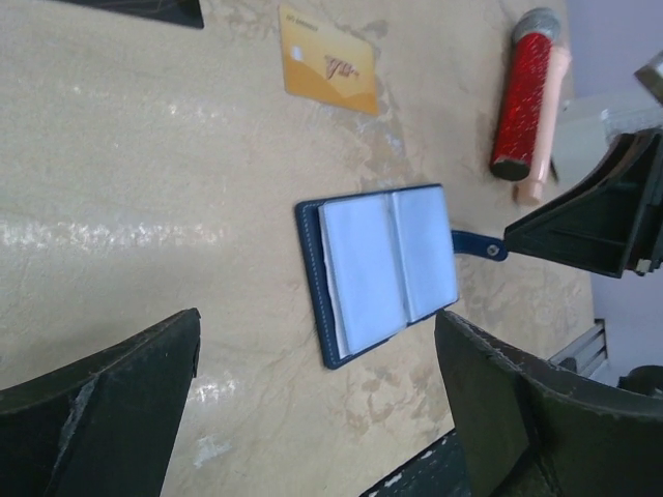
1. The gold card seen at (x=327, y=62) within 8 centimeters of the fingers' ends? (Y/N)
N
